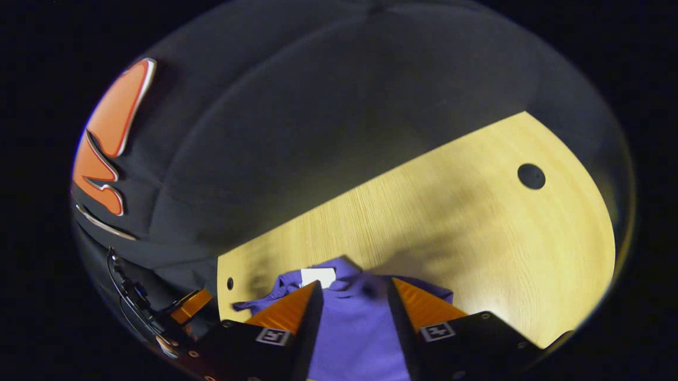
Input: Depth check: which is nearer the camera, point <448, 103> or point <233, 293>? Answer in a sentence.
Output: Between point <448, 103> and point <233, 293>, the one more in the foreground is point <448, 103>.
Input: Estimate the distance from the camera to point <341, 305>. Measure in millimeters. Answer in a sentence.
Output: Seen from the camera, point <341, 305> lies at a depth of 262 millimetres.
Input: depth from camera for point <240, 168>
Measure in millimeters. Answer in a sentence.
Output: In this image, the depth of point <240, 168> is roughly 233 millimetres.
Input: Which one is more in the foreground, point <366, 273> or point <237, 271>? Answer in a sentence.
Output: Looking at point <366, 273> and point <237, 271>, what sits nearer the lens is point <366, 273>.
Input: In this picture, how far from the camera is point <471, 137> in millimeters? Tell me briefly.
Output: Measured from the camera, point <471, 137> is 306 millimetres away.
Input: What's the length of the vector from point <448, 103> to point <233, 293> in millimeters? Answer in a sentence.
Output: A straight line from point <448, 103> to point <233, 293> would be 757 millimetres long.
